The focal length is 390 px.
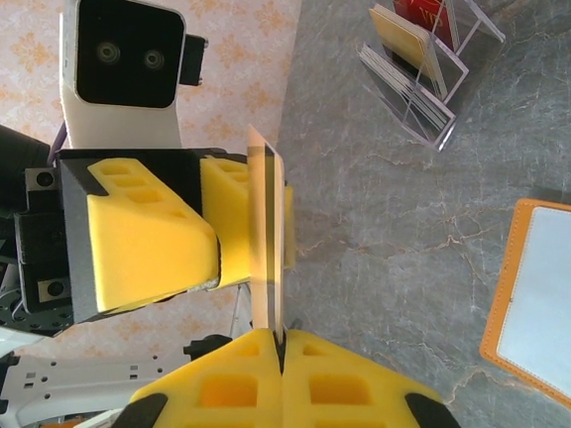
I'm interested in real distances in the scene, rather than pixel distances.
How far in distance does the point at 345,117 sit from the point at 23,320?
37.6cm

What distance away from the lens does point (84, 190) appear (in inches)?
4.35

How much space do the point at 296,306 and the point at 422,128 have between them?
340 mm

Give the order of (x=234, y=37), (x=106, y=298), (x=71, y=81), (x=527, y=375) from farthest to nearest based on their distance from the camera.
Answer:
(x=234, y=37)
(x=527, y=375)
(x=71, y=81)
(x=106, y=298)

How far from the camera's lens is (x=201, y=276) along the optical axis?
10.6 centimetres

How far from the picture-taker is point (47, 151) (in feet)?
0.703

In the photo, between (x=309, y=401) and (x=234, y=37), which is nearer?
(x=309, y=401)

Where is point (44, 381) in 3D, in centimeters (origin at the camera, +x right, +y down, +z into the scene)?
(-25.8, 18.0, 41.5)

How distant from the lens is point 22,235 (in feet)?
0.477

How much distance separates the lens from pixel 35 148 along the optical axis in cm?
20.9

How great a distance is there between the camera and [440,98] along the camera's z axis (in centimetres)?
28.7

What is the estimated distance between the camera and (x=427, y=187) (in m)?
0.327

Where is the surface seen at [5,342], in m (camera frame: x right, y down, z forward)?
(-0.207, 0.095, 0.286)

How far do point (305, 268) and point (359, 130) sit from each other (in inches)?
8.19

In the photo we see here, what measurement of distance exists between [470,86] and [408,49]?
0.055 meters

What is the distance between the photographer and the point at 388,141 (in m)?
0.384

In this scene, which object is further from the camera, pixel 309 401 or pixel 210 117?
pixel 210 117

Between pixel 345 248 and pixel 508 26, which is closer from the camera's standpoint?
pixel 508 26

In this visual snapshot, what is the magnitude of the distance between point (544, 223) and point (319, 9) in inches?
18.53

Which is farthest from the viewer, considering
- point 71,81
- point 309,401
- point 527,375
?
point 527,375

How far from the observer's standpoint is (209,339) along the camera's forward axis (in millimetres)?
515

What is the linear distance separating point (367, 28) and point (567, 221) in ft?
1.046

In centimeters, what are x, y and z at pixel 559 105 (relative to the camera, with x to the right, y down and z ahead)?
(16.3, -6.5, 22.7)
